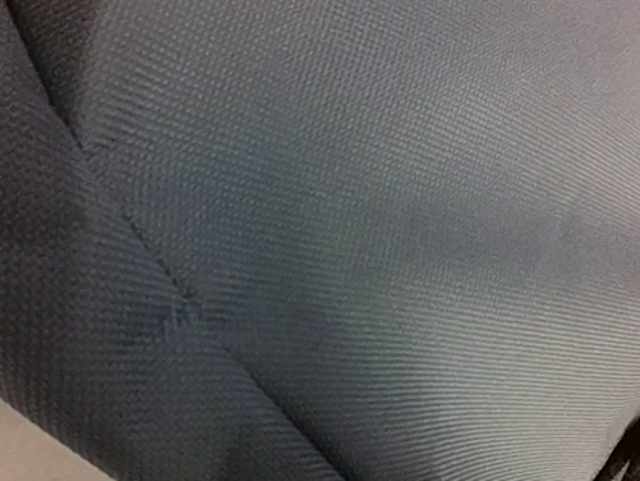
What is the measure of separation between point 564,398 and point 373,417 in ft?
0.198

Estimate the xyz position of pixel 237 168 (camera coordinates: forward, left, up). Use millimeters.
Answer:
(81, 13, 11)

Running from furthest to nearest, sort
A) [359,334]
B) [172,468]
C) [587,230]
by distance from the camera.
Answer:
1. [587,230]
2. [359,334]
3. [172,468]

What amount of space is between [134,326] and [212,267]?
0.051 feet

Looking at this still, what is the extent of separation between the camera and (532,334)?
0.110 metres

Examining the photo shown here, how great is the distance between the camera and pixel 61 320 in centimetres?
6.3

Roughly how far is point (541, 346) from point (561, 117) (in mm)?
54

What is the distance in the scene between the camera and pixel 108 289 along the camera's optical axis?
2.64 inches

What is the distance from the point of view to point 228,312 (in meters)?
0.080

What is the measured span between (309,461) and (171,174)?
0.052 m

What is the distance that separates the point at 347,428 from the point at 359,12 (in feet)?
0.243

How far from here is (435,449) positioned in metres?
0.099

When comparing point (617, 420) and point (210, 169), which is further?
point (617, 420)

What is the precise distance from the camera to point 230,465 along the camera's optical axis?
74 millimetres

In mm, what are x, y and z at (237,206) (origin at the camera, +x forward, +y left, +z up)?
(81, 13, 5)

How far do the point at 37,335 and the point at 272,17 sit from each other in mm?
60

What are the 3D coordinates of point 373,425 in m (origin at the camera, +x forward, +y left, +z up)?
(0.091, -0.010, -0.034)

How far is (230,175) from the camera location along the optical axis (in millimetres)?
80

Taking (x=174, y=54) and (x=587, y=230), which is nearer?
(x=174, y=54)

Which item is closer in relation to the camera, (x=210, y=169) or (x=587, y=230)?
(x=210, y=169)

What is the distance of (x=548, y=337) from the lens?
0.113 meters

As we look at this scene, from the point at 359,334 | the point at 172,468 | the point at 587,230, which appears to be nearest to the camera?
the point at 172,468

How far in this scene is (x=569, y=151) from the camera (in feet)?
0.370
